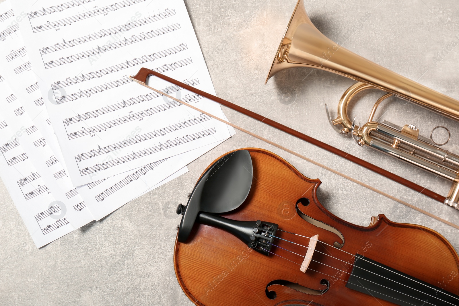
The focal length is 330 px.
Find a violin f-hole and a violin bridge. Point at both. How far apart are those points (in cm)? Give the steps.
Violin f-hole: at (295, 287), depth ≈ 35.9 cm
Violin bridge: at (309, 253), depth ≈ 35.0 cm
Difference in the image plane ≈ 4.1 cm
Depth difference = 35.9 - 35.0 = 0.9 cm
Total distance = √(difference in the image plane² + depth difference²) = √(4.1² + 0.9²) = 4.2 cm
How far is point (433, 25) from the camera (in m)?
0.434
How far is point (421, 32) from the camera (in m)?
0.434
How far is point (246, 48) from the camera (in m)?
0.447
